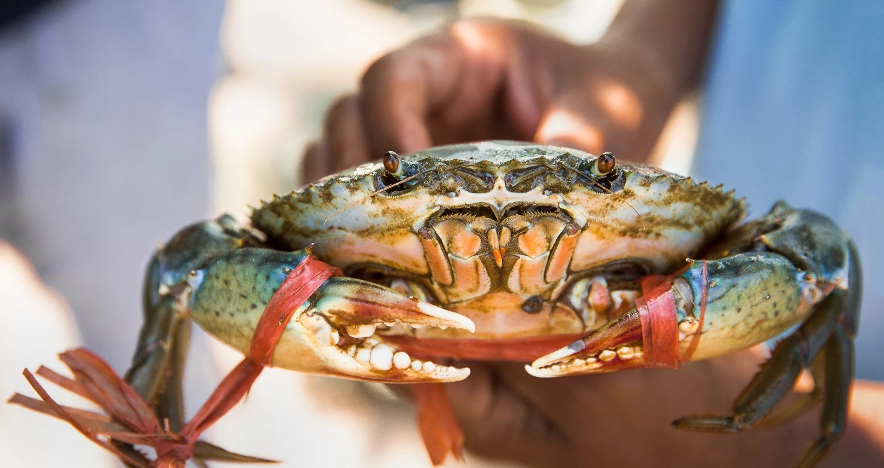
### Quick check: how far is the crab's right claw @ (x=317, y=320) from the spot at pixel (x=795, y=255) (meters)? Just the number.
0.138

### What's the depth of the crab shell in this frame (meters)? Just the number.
0.204

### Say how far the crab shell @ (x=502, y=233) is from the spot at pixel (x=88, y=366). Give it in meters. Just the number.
0.124

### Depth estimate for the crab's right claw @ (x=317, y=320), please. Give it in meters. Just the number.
0.203

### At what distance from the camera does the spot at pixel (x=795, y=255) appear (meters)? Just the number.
0.221

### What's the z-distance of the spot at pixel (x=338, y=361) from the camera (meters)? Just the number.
0.204

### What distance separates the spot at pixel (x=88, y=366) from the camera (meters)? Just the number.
0.216

